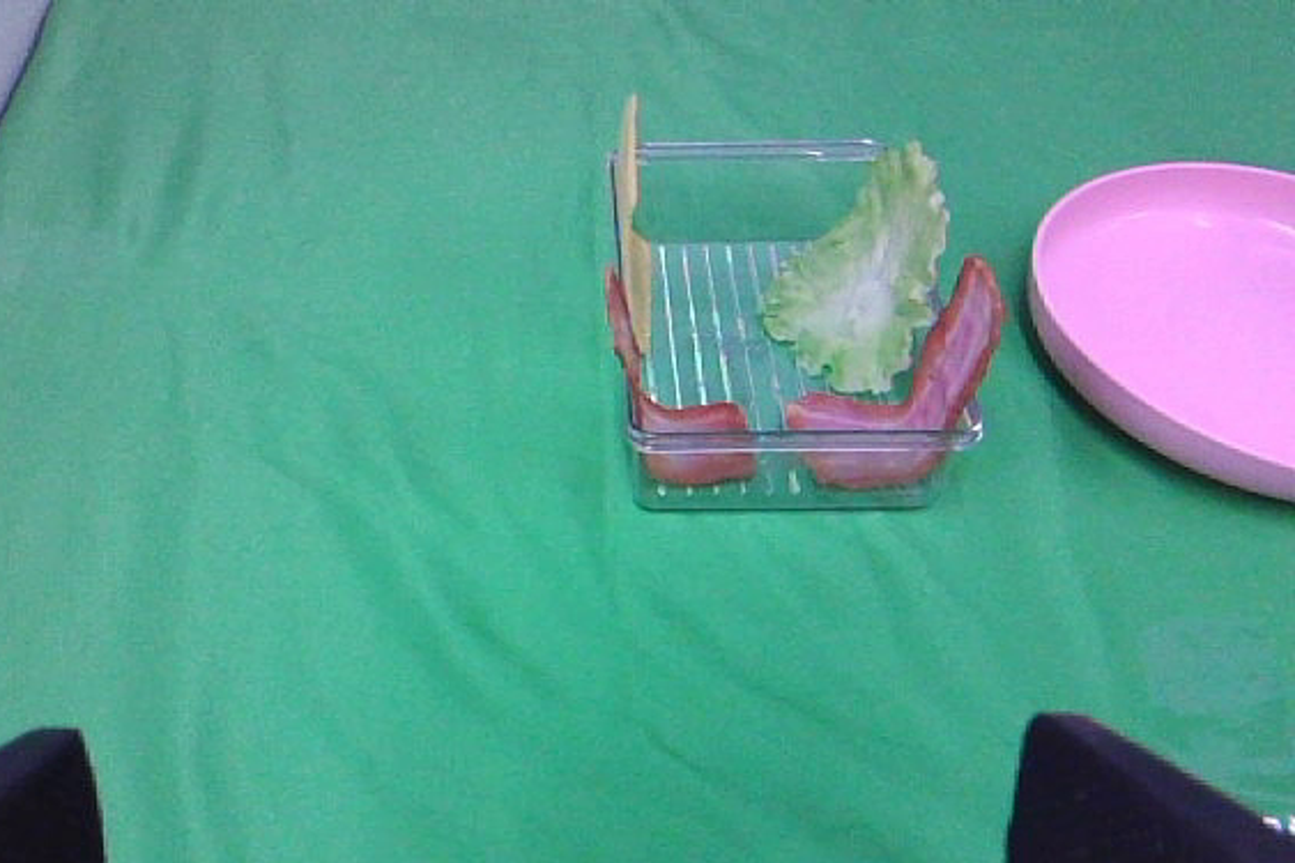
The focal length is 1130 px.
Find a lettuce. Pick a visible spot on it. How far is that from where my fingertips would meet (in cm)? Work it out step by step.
Where the fingertips would meet: at (554, 800), depth ≈ 12.1 cm
Lettuce: at (847, 300), depth ≈ 52.6 cm
Forward = object depth − fingertip depth = 52.6 − 12.1 = 40.5 cm
Right of the fingertips ≈ 13.5 cm
Down from the fingertips ≈ -12.5 cm
Straight-line distance = √(forward² + right² + down²) = √(40.5² + 13.5² + (-12.5)²) = 44.5 cm
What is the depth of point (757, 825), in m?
0.376
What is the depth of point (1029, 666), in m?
0.416
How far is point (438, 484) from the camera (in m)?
0.468
